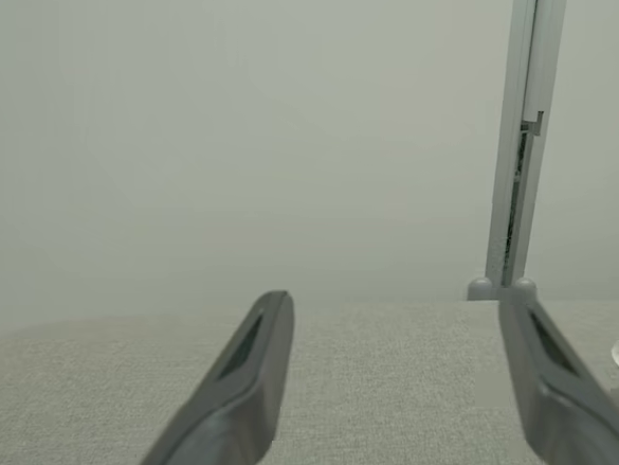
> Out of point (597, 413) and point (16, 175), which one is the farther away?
point (16, 175)
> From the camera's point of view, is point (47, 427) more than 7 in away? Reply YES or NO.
YES.
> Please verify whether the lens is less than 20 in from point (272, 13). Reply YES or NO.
NO.
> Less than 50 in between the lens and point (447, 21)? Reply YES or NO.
YES.
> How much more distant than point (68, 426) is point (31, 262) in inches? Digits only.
20.2
